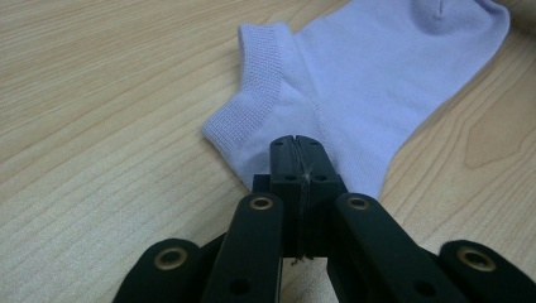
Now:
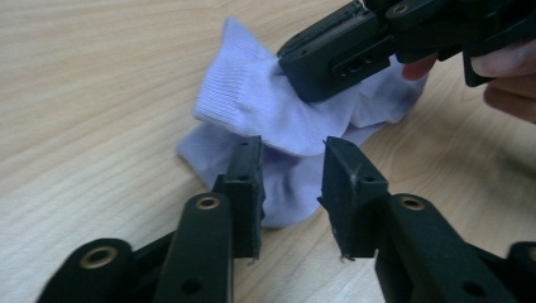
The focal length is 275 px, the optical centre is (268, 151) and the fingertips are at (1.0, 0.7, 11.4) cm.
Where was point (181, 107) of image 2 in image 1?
[202, 87]
